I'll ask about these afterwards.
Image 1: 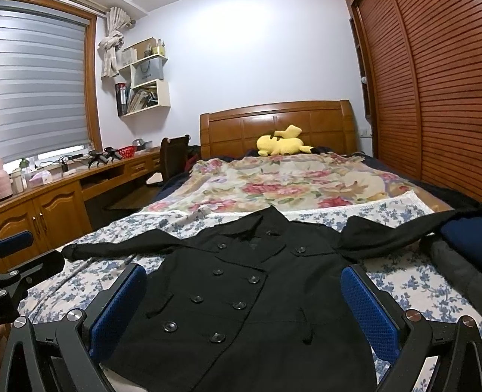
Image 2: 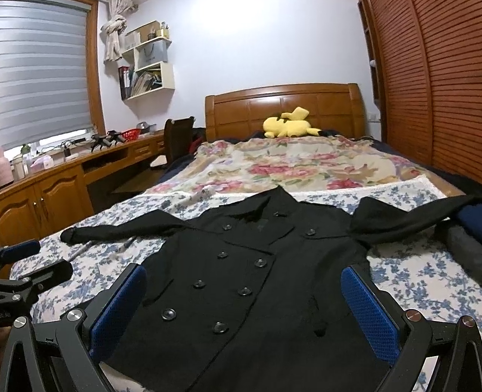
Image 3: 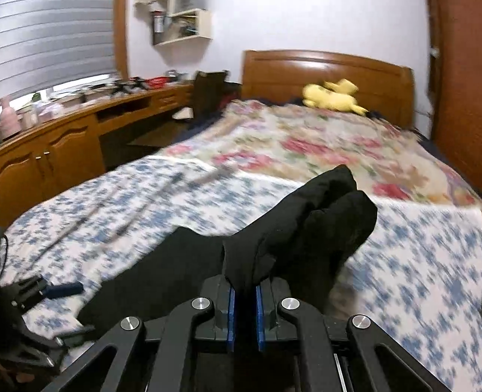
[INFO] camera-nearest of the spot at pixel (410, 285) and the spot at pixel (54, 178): The spot at pixel (410, 285)
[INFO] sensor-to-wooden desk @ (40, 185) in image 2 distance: 0.87m
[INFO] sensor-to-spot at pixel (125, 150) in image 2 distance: 1.58m
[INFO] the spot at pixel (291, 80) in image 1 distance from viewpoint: 1.85m
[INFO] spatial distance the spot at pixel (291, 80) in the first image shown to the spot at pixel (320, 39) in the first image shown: 0.49m
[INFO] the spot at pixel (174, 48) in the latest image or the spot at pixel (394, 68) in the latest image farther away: The spot at pixel (174, 48) in the latest image
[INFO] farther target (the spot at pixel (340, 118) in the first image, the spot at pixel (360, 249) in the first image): The spot at pixel (340, 118) in the first image
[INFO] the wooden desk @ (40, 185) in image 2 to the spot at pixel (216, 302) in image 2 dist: 1.12m
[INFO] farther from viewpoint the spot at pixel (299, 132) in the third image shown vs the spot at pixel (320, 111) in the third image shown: The spot at pixel (320, 111) in the third image shown
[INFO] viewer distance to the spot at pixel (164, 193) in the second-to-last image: 0.95m
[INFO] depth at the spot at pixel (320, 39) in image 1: 1.68m
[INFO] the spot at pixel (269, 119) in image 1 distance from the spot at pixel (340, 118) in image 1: 0.59m
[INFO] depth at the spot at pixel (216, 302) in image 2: 0.34m
